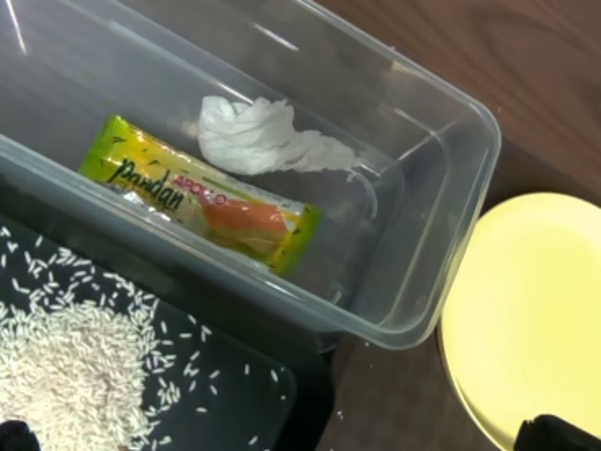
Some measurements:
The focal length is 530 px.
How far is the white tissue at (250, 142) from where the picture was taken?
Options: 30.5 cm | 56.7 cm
30.5 cm
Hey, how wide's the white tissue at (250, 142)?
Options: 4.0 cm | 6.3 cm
4.0 cm
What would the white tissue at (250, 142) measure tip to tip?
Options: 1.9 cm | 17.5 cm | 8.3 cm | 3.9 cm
8.3 cm
